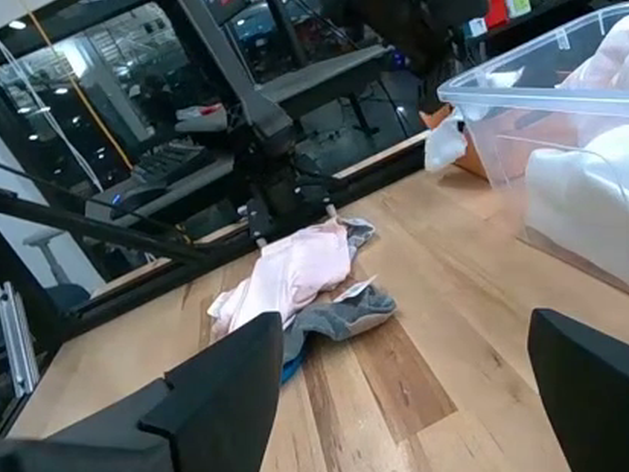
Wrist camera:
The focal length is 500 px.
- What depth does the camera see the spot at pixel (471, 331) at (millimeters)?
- The depth is 353 millimeters.
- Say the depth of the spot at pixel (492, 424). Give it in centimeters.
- Estimated at 27 centimeters.
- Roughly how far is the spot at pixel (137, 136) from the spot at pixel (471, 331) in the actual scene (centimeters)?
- approx 364 centimeters
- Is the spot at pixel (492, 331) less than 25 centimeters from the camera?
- No
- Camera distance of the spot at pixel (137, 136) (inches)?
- I'd say 143 inches.
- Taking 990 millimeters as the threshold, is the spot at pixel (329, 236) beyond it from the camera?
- No
